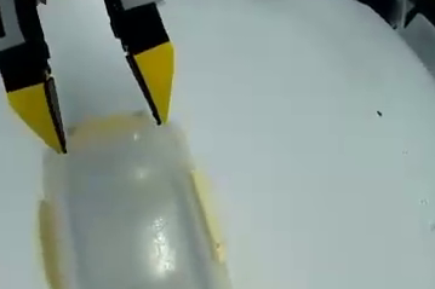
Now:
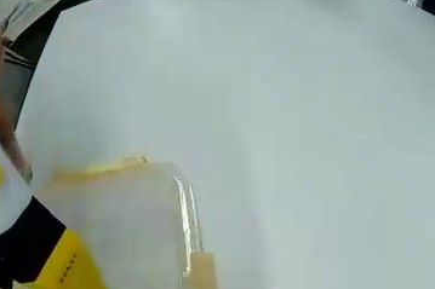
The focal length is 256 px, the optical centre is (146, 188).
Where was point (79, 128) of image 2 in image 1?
hidden
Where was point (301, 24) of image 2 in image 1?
[241, 17]
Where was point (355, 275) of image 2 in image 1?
[310, 200]
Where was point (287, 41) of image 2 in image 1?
[230, 31]
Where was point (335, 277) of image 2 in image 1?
[294, 203]
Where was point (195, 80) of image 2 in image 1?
hidden
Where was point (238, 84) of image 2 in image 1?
[193, 65]
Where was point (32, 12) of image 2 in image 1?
out of view
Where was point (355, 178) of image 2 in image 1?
[295, 131]
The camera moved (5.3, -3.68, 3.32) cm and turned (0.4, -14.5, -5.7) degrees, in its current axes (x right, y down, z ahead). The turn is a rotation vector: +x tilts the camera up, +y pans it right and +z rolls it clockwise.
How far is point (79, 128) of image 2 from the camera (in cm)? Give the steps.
In image 1: hidden, so can't triangulate
Depth ≈ 27.7 cm
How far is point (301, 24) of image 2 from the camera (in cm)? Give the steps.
In image 1: (241, 17)
Lens distortion: too large to triangulate
Depth ≈ 27.0 cm
